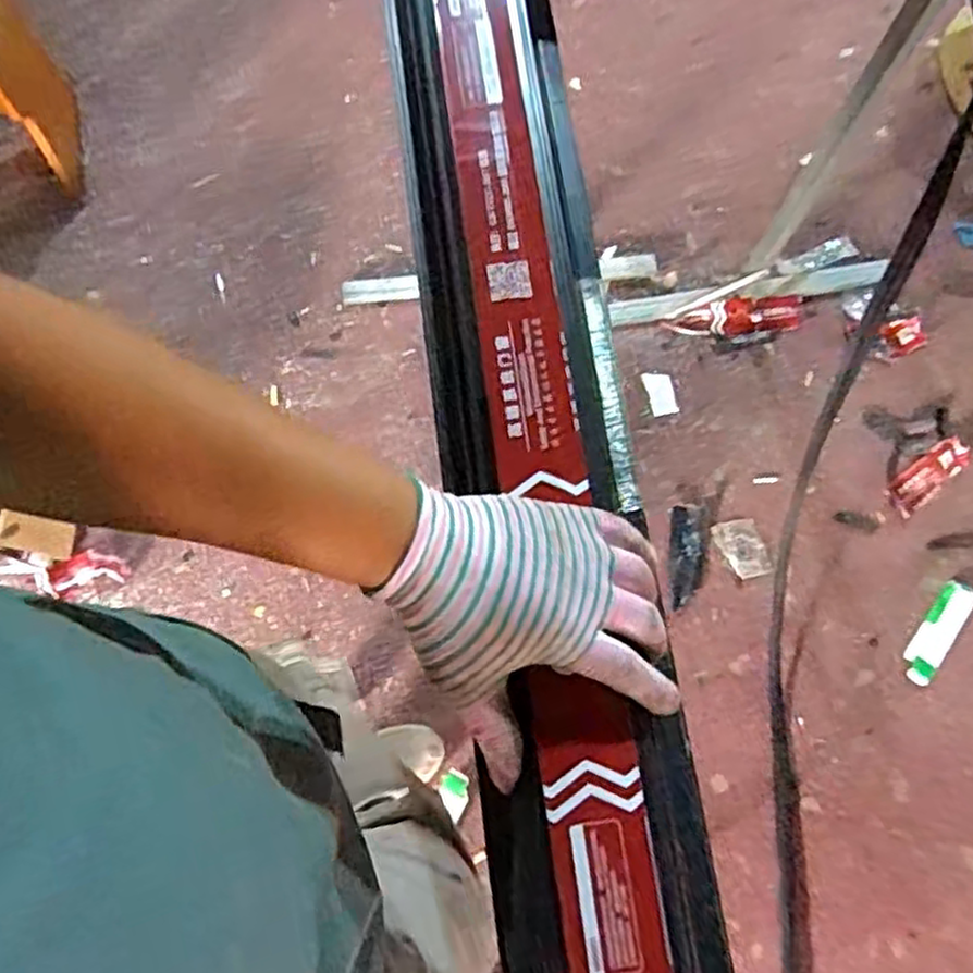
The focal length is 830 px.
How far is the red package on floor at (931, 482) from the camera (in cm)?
146.4
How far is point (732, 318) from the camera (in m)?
1.524
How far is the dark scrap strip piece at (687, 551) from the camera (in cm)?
143.6
